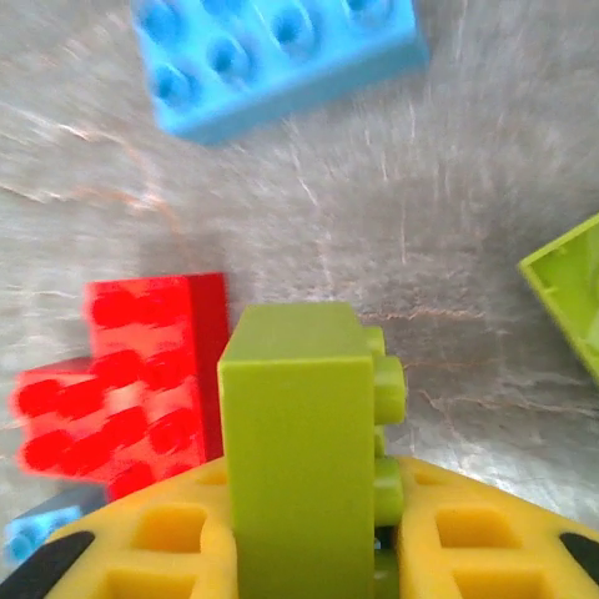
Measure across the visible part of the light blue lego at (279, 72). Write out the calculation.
Physical span ~ 5.9 cm
Opposite edges: (147, 72), (399, 72)
Apparent span = 399 - 147 = 252 px
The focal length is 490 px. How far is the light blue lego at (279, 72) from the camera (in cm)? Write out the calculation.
Depth = focal length * physical span / apparent span = 490 * 5.9 / 252 = 11.5 cm
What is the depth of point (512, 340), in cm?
11.2
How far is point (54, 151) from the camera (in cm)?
15.6
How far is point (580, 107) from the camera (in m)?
0.102
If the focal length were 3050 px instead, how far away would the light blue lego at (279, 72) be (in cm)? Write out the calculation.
Depth = focal length * physical span / apparent span = 3050 * 5.9 / 252 = 71.4 cm
